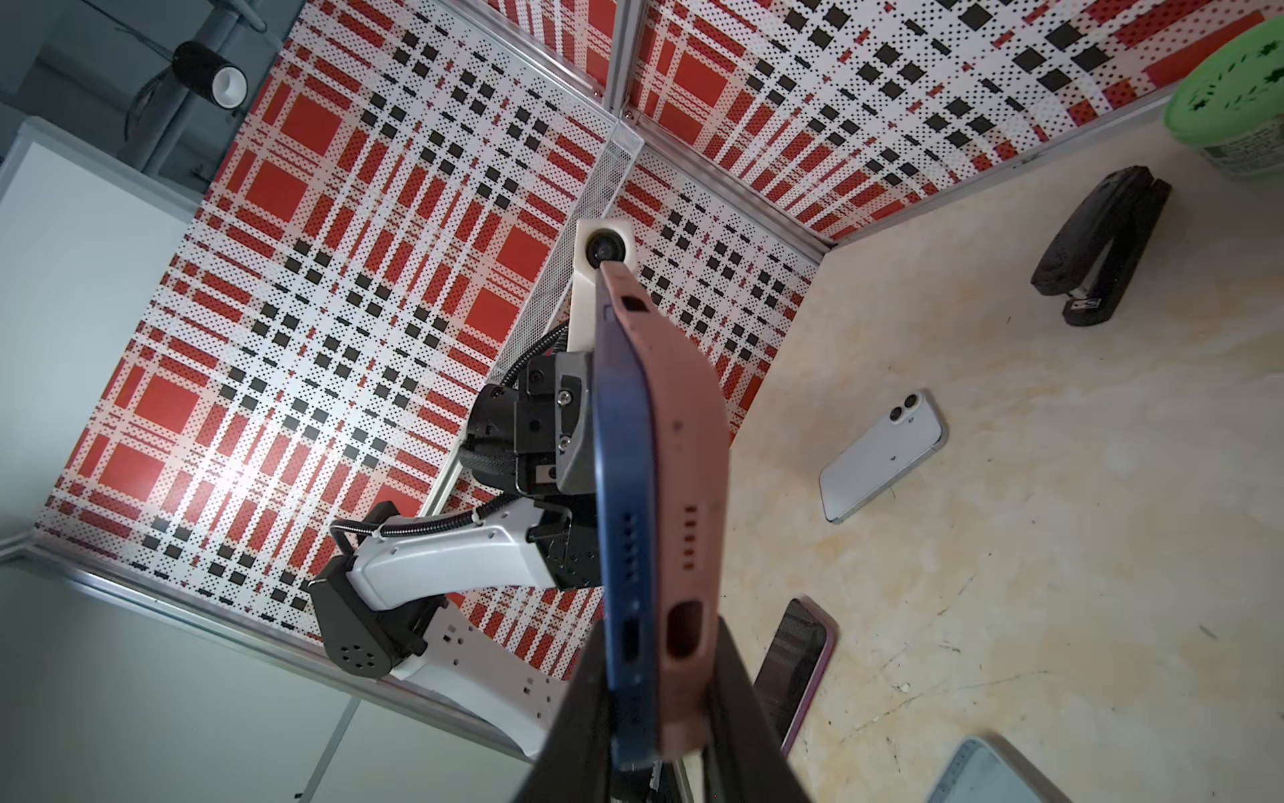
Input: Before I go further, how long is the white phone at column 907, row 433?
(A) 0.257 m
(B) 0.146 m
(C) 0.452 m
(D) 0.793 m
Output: B
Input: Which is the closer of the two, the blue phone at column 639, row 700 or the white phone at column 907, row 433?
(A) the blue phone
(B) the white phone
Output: A
